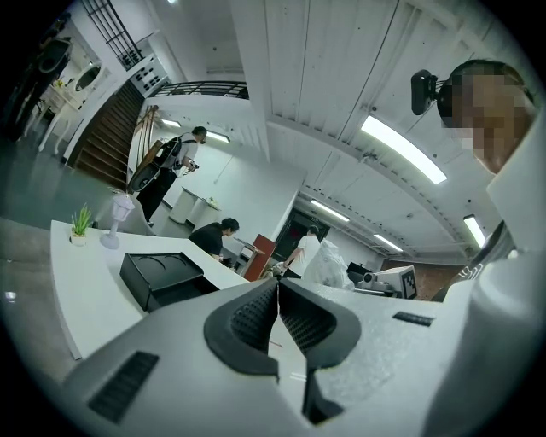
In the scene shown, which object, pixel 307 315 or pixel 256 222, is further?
pixel 256 222

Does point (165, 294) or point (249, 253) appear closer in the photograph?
point (165, 294)

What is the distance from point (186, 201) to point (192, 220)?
457mm

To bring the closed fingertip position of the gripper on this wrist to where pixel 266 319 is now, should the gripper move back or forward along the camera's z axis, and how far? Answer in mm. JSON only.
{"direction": "back", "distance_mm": 27}

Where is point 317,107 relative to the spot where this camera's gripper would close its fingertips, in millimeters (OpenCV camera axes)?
(591, -1556, 1318)

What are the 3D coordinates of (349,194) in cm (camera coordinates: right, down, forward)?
(184.3, -53.9, 289.6)

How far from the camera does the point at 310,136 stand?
1.759 meters

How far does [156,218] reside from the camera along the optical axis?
108.89 inches

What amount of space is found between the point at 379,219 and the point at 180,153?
464.1 cm

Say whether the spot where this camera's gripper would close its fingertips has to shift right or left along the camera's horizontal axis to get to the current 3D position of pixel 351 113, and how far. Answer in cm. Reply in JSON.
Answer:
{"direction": "right", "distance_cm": 98.4}

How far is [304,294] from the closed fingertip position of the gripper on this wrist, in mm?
32

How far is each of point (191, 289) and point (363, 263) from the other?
611.7 centimetres

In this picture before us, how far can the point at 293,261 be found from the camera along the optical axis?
2163 mm

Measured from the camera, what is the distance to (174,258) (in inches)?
15.51

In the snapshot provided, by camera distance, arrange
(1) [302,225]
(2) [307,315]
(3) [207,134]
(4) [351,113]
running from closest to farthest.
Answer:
(2) [307,315] < (4) [351,113] < (3) [207,134] < (1) [302,225]

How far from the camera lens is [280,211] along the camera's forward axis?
2918mm

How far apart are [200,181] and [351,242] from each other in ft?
18.913

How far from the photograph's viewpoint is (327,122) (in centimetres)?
157.6

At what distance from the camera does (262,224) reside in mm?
2850

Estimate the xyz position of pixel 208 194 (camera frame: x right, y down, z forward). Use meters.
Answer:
(-1.623, -0.537, 2.941)

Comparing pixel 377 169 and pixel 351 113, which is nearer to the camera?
pixel 351 113

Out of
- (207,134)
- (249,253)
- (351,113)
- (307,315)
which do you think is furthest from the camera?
(207,134)

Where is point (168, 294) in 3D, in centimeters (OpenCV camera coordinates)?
(-29.5, 22.0, 26.4)

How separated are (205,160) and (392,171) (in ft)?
13.731

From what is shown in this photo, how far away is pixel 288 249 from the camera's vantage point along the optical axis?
5178mm

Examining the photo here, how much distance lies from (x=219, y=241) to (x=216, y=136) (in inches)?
104.52

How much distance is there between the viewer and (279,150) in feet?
9.164
